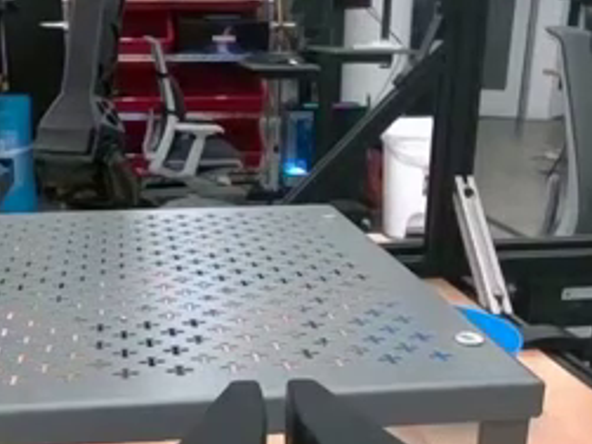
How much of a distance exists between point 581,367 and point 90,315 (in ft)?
1.530

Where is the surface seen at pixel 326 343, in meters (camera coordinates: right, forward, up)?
(0.009, 0.245, -0.039)

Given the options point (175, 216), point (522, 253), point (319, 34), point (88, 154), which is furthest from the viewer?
point (319, 34)

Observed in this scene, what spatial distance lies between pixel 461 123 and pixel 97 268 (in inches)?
21.63

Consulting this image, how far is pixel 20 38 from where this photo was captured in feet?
14.414

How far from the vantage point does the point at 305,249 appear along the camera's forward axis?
0.348 meters

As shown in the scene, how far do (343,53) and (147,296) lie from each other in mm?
3360

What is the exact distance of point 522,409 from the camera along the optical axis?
22.5 centimetres

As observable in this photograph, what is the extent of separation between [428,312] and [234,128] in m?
4.041

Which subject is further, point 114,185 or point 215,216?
point 114,185

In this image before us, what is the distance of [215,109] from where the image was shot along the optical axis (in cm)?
422.5

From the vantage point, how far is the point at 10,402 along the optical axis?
0.638 feet

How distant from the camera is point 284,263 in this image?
1.073 feet

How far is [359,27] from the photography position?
3.720 meters

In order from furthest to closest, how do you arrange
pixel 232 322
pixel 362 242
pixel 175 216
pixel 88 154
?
pixel 88 154 → pixel 175 216 → pixel 362 242 → pixel 232 322

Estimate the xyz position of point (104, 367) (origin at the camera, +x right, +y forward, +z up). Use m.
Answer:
(-0.057, 0.219, -0.043)

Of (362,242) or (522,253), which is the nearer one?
(362,242)

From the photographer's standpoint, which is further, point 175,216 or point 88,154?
point 88,154

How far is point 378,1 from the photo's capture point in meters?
3.803

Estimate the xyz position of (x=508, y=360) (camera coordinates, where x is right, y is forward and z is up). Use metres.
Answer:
(0.064, 0.238, -0.042)

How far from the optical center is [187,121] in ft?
11.730

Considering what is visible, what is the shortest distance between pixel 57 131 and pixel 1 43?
407.4 centimetres

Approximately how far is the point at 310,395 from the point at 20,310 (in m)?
0.193
